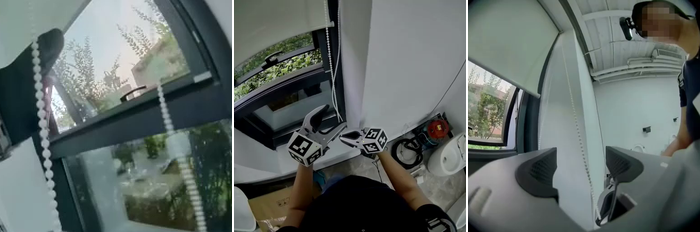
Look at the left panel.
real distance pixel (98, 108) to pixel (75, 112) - 15.4 cm.
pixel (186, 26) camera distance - 30.5 cm.
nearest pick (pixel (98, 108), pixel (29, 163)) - Pixel (29, 163).
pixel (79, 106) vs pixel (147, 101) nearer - Pixel (147, 101).
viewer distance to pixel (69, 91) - 86.3 cm.
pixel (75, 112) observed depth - 86.8 cm.
